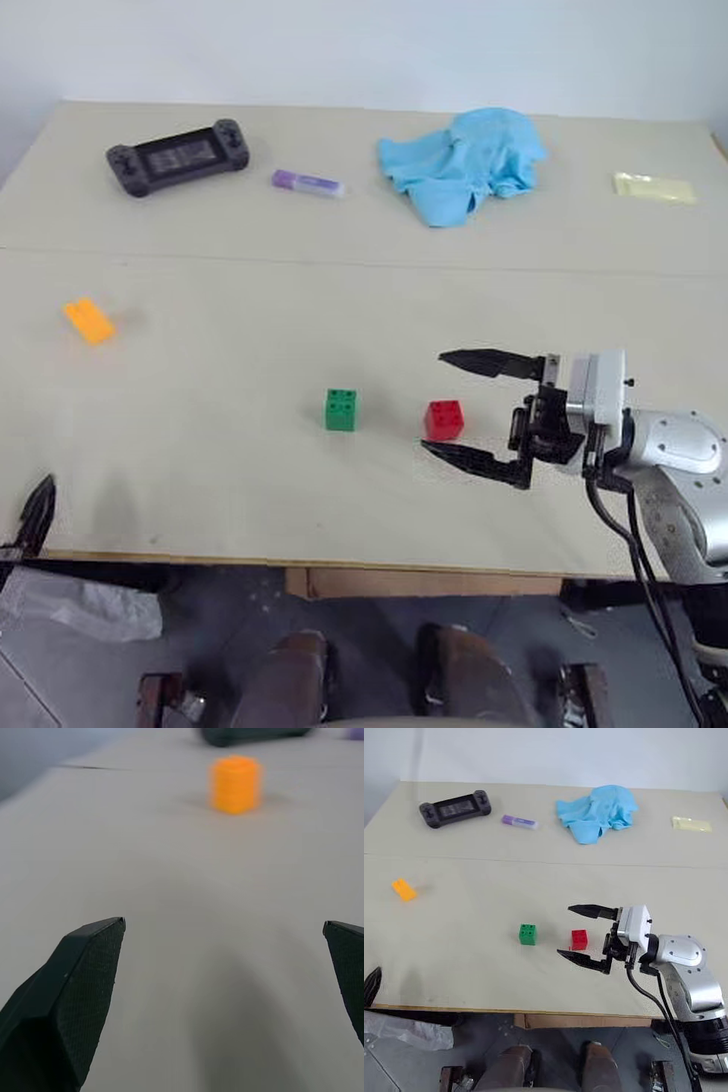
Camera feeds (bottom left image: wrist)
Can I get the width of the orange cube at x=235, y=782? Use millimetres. 45 mm
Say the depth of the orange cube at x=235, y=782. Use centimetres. 26.2 cm
